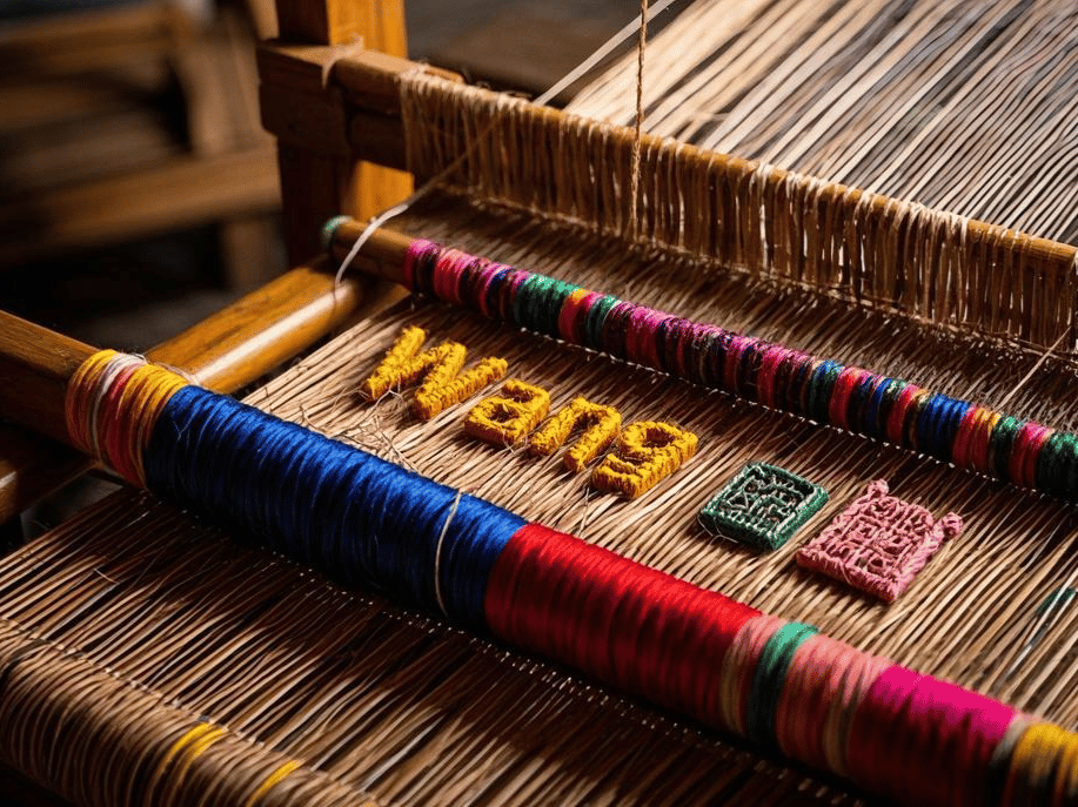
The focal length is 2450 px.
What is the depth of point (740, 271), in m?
1.556
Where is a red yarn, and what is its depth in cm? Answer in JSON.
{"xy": [615, 618], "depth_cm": 123.0}
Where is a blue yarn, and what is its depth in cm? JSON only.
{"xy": [328, 504], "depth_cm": 130.3}
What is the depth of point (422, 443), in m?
1.407
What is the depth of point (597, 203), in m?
1.595
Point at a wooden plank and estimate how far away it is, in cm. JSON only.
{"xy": [127, 207], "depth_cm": 282.2}
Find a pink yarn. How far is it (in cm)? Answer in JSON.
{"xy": [878, 542], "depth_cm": 130.7}
